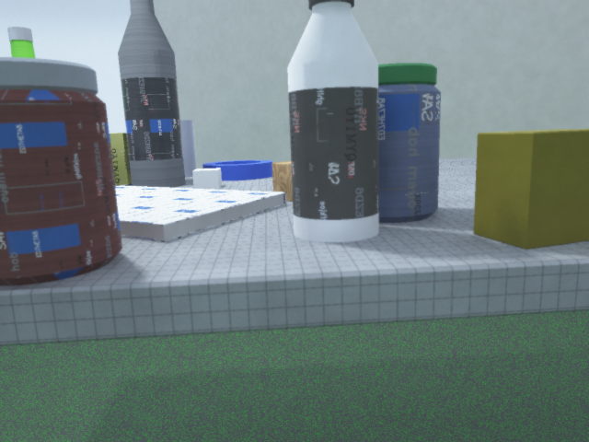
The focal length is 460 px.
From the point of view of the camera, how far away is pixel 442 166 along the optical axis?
0.817 m

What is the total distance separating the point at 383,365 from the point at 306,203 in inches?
48.95

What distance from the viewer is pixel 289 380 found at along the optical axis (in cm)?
135.8

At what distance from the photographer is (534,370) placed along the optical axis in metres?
1.363

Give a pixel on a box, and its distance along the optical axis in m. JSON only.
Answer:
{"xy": [533, 187], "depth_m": 0.259}

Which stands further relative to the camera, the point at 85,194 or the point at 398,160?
the point at 398,160

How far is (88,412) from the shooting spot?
1241 mm

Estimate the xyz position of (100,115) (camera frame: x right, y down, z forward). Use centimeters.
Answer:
(-10.8, -5.9, 25.4)

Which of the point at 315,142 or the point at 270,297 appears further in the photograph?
the point at 315,142

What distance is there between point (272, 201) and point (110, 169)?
196 mm

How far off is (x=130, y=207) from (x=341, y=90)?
0.218 metres

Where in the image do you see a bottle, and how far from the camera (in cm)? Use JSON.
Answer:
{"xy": [334, 128], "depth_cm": 28.7}

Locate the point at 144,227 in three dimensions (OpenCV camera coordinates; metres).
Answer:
(-0.109, 0.005, 0.330)

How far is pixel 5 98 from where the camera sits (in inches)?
8.46

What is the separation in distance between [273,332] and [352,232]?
144.5 centimetres

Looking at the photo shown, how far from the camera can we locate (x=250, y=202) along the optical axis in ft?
1.331

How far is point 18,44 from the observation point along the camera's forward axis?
25.58 inches

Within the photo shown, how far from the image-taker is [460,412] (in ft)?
3.873

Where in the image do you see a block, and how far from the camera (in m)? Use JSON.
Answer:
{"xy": [207, 178], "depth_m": 0.618}
